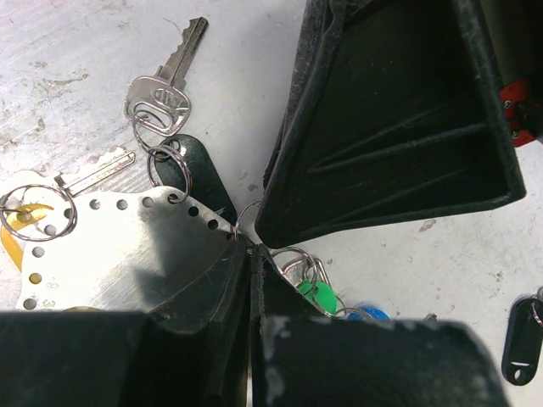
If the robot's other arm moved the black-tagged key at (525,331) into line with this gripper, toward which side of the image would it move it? left
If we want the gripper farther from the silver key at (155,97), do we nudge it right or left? right
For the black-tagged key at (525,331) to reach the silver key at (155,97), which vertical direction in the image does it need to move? up
